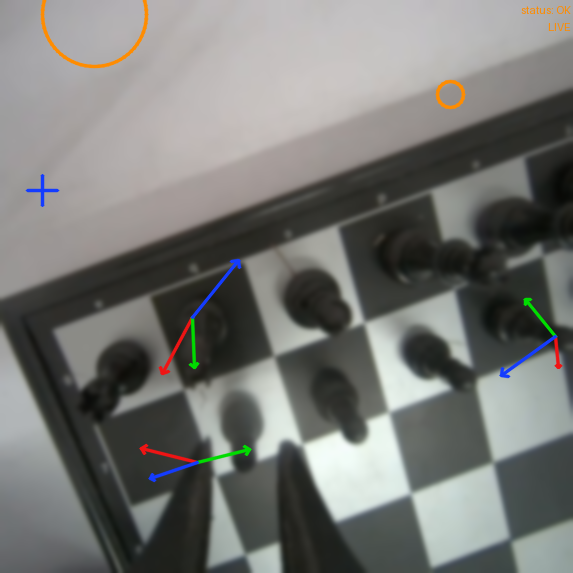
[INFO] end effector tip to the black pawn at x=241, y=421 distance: 24 millimetres.
